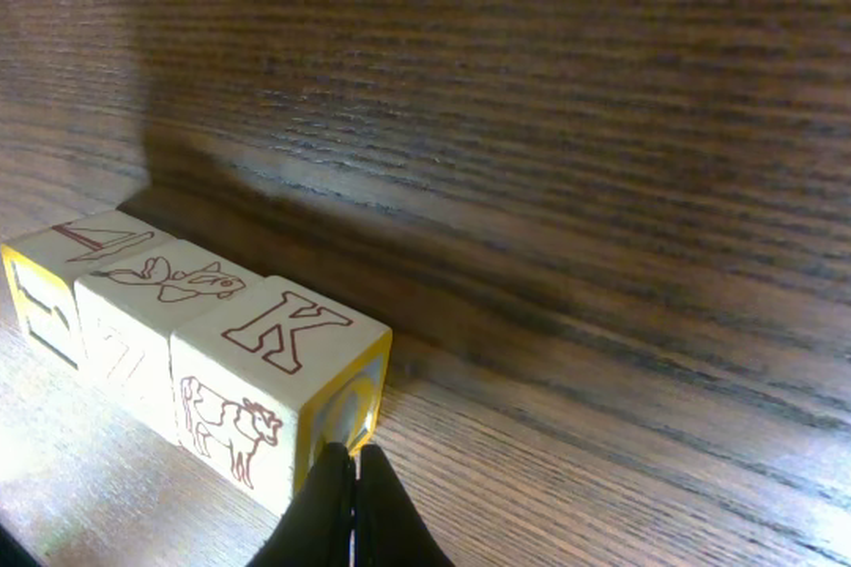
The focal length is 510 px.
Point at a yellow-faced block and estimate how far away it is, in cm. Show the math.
Position in the image: (62, 252)
Endpoints: (22, 329), (108, 212)
Size in pixels = sqrt((108 - 22)^2 + (329 - 212)^2) = 145 px
Real size ≈ 3.6 cm
Depth = focal length * real size / size in pixels = 510 * 3.6 / 145 = 12.7 cm
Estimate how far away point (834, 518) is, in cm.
7.0
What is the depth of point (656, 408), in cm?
7.8
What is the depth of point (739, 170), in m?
0.062
